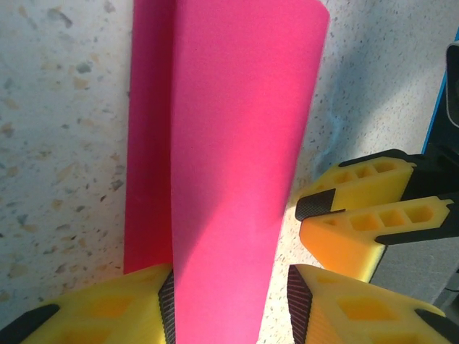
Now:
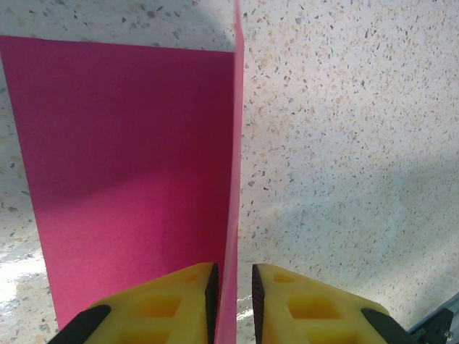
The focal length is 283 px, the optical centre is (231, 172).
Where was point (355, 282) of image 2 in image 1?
hidden
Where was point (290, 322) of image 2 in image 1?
on the gripper
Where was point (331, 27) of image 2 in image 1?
out of view
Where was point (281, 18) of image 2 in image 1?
out of view
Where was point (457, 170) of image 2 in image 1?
[406, 94]
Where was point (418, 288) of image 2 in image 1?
hidden
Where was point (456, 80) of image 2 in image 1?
out of view
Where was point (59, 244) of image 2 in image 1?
out of view
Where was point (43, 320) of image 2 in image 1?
out of view
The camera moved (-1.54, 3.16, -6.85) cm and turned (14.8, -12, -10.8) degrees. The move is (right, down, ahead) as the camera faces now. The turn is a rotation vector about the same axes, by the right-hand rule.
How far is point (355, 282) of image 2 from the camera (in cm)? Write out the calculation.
Same point in image 1: hidden, so can't triangulate
Estimated depth ≈ 25.6 cm
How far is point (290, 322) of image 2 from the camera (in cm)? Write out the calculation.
Same point in image 1: it moves with the camera, so can't triangulate
Estimated depth ≈ 5.7 cm
